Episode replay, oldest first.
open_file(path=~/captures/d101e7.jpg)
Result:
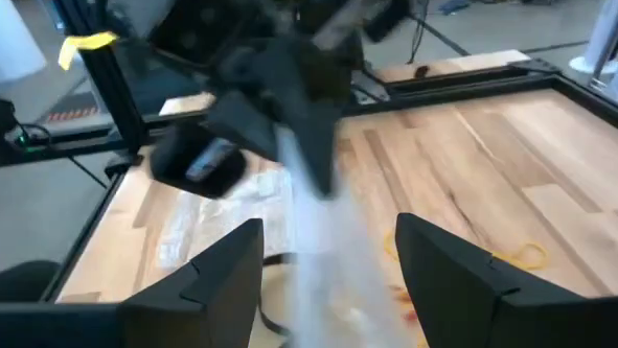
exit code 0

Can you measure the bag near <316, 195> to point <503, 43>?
distance from the bag near <316, 195> to point <503, 43> is roughly 3.25m
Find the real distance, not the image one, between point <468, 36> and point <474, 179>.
The straight-line distance between point <468, 36> and point <474, 179> is 3.08m.
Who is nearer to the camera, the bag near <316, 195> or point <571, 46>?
Between the bag near <316, 195> and point <571, 46>, the one more in the foreground is the bag near <316, 195>.
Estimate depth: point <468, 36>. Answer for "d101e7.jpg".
Point <468, 36> appears at a camera distance of 3.00m.
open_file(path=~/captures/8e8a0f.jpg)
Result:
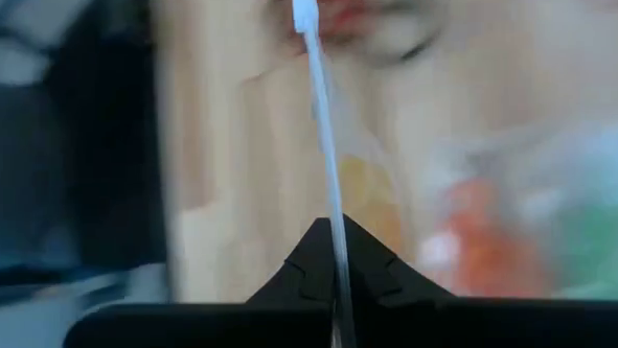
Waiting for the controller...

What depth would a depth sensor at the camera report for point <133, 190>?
The distance from the camera to point <133, 190> is 0.37m.
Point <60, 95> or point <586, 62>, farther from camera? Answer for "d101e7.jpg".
Measured from the camera, the farther of point <60, 95> and point <586, 62> is point <60, 95>.
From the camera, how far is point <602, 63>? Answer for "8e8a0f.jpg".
Looking through the camera, point <602, 63> is about 0.24m away.
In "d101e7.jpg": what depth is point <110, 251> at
The camera's distance to point <110, 251> comes out to 0.40m.
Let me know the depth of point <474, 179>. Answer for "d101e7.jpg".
The z-distance from the camera to point <474, 179> is 0.43m.
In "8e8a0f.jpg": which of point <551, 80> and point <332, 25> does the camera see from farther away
Out of point <551, 80> and point <332, 25>, the one further from the camera is point <332, 25>.
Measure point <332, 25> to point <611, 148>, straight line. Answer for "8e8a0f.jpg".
The distance from point <332, 25> to point <611, 148> is 0.23m.
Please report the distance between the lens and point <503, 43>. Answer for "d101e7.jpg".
The scene depth at point <503, 43> is 2.79m.
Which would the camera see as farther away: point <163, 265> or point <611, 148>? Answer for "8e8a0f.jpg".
Between point <611, 148> and point <163, 265>, the one that lies farther from the camera is point <163, 265>.
